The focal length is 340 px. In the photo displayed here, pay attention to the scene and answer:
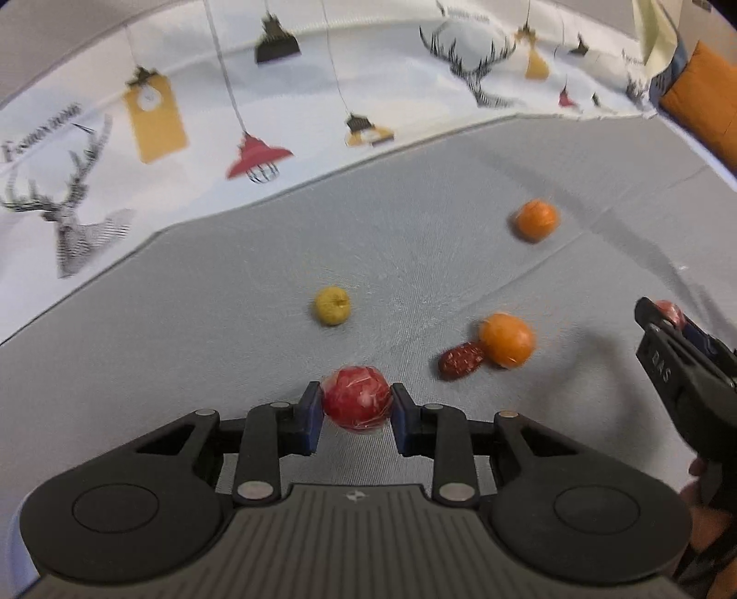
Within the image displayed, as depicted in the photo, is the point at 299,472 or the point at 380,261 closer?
the point at 299,472

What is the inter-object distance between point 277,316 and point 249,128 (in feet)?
0.85

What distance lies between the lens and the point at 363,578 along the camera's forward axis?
0.130 feet

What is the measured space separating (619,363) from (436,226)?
0.666 ft

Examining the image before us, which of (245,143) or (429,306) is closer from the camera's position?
(429,306)

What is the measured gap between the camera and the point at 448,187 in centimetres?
33.3

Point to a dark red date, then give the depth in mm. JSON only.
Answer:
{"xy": [461, 360], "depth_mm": 217}

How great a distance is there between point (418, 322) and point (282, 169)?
0.24 meters

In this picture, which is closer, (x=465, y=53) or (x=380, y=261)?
(x=380, y=261)

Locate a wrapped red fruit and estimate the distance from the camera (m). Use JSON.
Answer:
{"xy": [357, 398], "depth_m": 0.134}

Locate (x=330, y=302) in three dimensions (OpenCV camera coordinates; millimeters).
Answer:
(-20, -4, 238)

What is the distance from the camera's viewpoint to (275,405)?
0.337 ft

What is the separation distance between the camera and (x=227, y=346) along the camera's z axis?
238mm

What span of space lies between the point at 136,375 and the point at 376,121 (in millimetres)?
394

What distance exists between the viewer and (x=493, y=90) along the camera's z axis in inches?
17.95

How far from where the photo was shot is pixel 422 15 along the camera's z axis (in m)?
0.34

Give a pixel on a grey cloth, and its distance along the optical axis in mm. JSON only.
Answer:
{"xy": [415, 259], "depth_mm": 280}

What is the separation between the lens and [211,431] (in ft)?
0.27

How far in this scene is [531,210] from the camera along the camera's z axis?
28.4 cm

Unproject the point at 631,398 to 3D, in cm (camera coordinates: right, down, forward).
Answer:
(21.1, 7.0, 19.7)

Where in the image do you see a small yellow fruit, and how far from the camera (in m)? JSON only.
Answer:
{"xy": [331, 305], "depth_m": 0.238}
